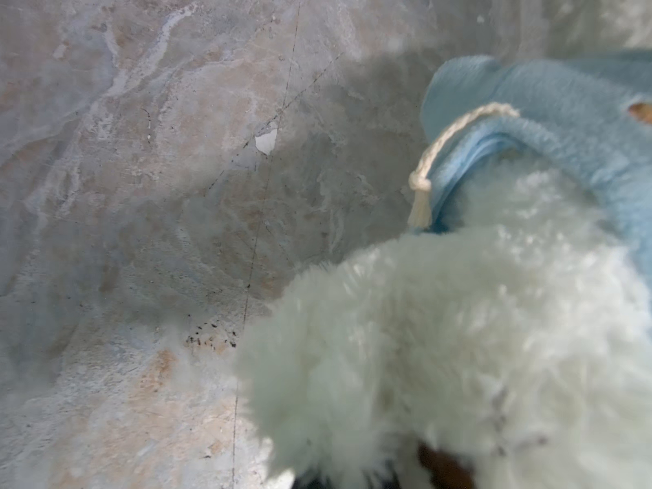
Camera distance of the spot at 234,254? approximately 20.0 cm
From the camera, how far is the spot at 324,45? approximately 23.2 cm
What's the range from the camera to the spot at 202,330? approximately 19.0 cm
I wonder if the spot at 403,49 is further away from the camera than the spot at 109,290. yes
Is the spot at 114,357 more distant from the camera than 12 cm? yes
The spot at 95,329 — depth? approximately 18.0 cm
